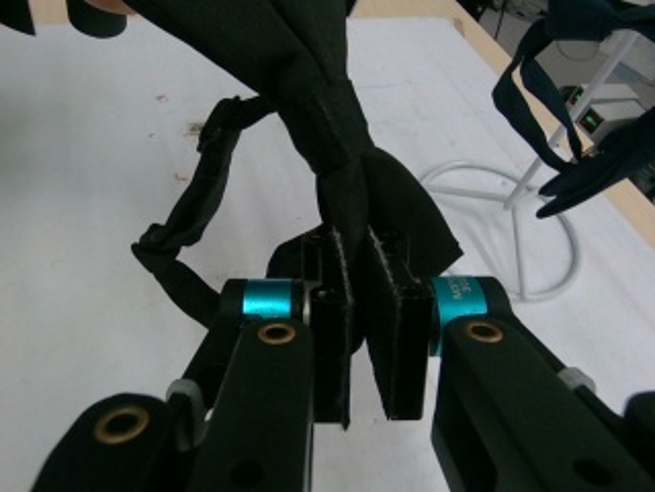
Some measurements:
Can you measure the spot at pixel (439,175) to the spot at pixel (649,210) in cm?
Just about 22.5 centimetres.
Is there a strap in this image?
Yes.
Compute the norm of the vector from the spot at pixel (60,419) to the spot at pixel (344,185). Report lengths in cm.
I get 20.7 centimetres.
